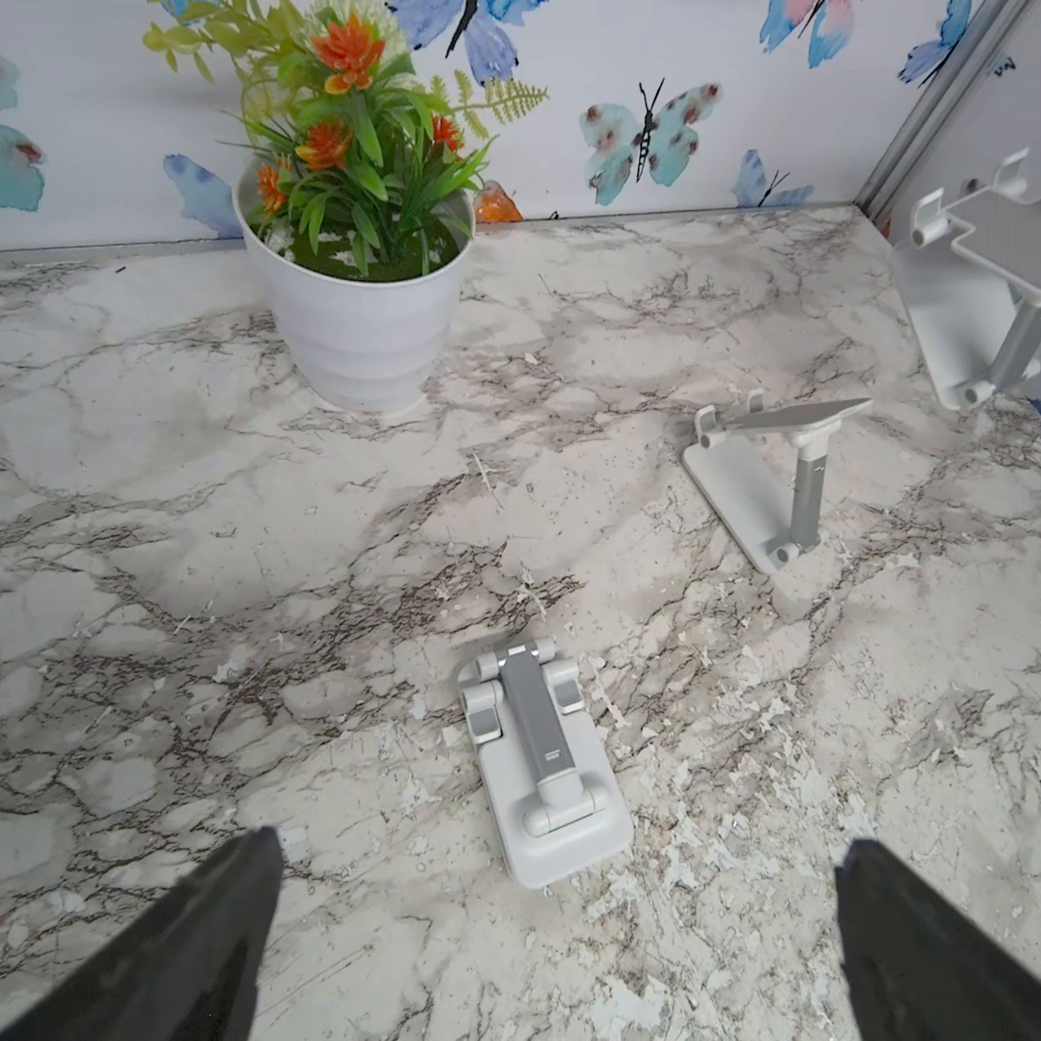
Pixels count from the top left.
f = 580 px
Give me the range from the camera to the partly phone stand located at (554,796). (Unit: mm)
286 millimeters.
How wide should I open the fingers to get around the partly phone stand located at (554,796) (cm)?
6.5 centimeters.
